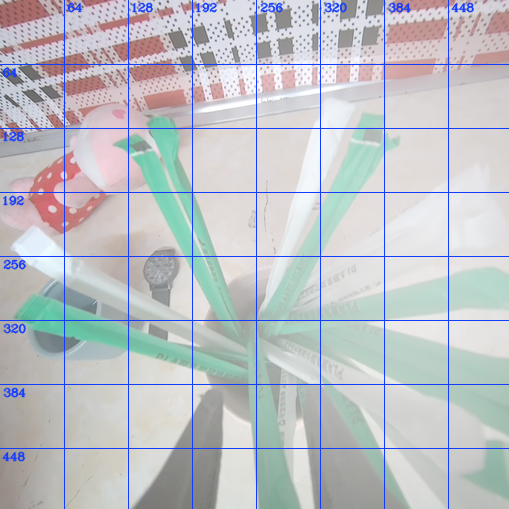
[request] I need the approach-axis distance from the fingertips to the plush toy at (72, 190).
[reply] I'd say 245 mm.
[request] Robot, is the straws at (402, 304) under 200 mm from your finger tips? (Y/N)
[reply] Y
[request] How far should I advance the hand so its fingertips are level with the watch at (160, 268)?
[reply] About 228 mm along the axis.
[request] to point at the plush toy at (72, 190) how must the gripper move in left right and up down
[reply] Jog 211 mm left and 3 mm up.
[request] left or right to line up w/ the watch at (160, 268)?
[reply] Left, as far as I can tell.
